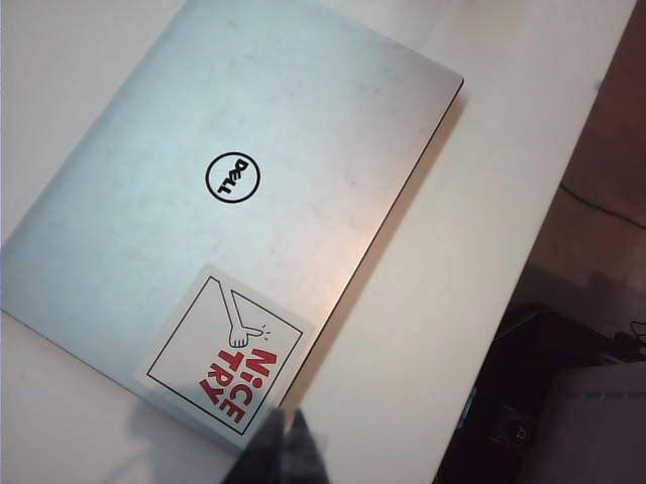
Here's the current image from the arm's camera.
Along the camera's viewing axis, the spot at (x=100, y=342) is 31.2 centimeters out.
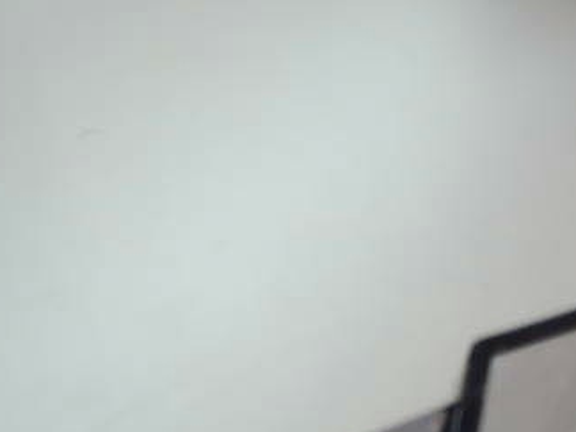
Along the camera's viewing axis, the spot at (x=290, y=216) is 28.7 centimeters out.
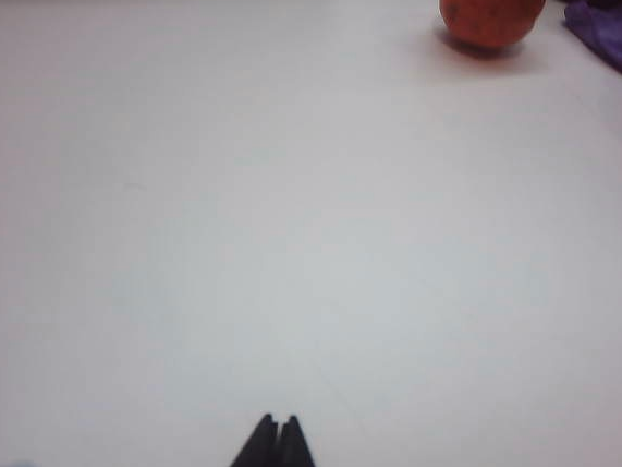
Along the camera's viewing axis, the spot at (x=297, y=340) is 21.5 centimeters out.
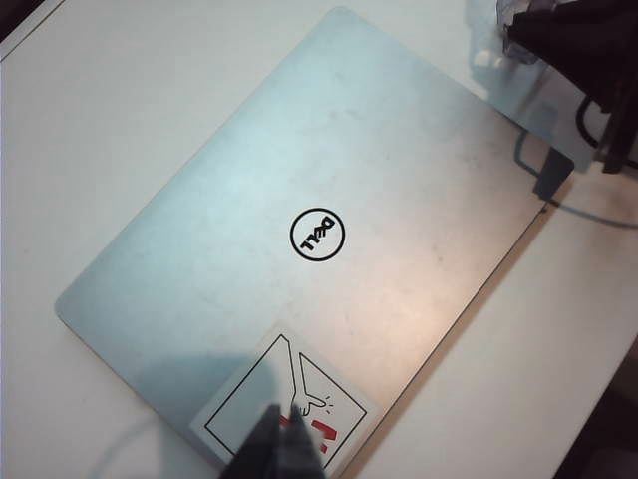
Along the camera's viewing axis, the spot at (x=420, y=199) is 33.1 centimeters out.
